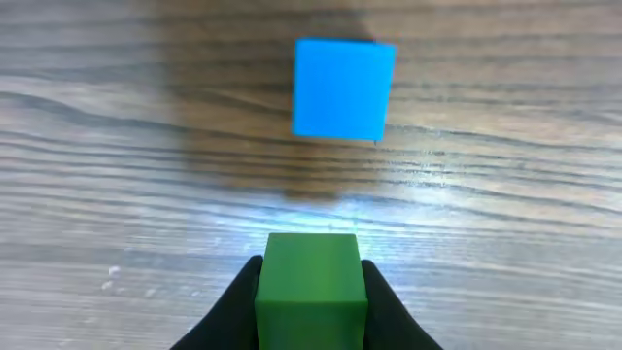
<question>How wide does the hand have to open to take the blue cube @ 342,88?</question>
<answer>2.4 centimeters</answer>
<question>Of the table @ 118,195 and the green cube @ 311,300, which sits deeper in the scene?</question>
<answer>the table</answer>
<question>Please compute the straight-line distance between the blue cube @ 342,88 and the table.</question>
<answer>9.7 centimeters</answer>
